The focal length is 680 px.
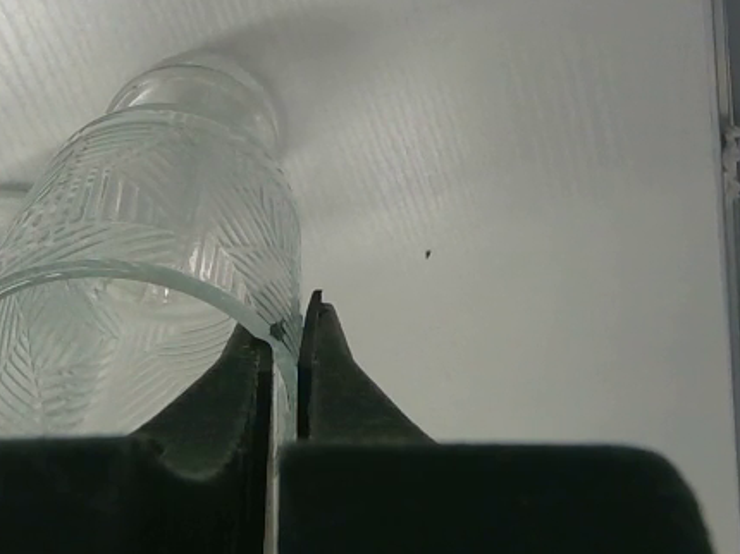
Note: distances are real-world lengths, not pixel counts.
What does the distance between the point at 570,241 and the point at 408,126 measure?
0.078 m

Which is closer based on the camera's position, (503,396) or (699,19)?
(699,19)

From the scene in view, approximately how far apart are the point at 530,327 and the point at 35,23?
0.683 ft

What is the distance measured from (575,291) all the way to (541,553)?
0.246m

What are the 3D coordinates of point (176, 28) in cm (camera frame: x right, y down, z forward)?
(-6.0, -7.7, 20.0)

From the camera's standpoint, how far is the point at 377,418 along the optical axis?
0.086 meters

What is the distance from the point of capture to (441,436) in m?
0.299

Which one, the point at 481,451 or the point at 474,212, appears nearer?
the point at 481,451

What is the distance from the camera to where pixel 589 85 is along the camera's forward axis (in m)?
0.225

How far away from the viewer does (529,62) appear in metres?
0.219

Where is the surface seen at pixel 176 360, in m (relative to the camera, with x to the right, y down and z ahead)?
(-0.049, 0.021, 0.170)

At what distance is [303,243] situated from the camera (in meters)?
0.243

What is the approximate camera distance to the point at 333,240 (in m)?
0.244

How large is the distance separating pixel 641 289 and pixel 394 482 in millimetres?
259

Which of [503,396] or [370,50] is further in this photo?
[503,396]

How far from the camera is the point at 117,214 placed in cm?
11.7

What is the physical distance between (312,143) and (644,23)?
11.4cm

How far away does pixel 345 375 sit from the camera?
0.330ft

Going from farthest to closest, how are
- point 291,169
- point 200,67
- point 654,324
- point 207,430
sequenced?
point 654,324 → point 291,169 → point 200,67 → point 207,430

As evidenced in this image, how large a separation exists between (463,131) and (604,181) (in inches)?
2.22

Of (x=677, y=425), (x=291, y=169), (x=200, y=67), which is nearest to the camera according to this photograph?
(x=200, y=67)

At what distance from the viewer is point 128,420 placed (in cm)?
16.3

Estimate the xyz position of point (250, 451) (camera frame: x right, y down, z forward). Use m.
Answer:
(-0.013, 0.019, 0.074)
